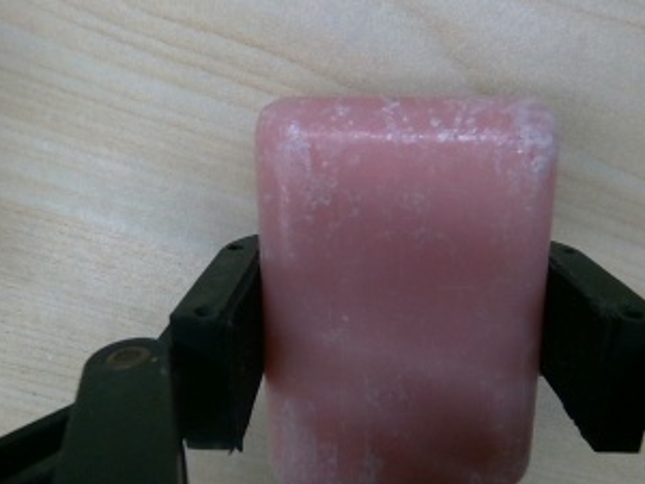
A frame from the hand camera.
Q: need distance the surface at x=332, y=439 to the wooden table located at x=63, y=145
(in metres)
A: They're about 0.089 metres apart.
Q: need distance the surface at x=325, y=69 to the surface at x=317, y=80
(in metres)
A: They're about 0.003 metres apart.
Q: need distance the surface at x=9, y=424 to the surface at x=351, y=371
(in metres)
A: They're about 0.105 metres apart.
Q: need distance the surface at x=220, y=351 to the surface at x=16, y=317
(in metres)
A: They're about 0.082 metres apart.
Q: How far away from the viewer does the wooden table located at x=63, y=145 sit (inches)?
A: 4.4 inches, roughly.
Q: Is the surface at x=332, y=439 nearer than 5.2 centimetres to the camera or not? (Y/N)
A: N
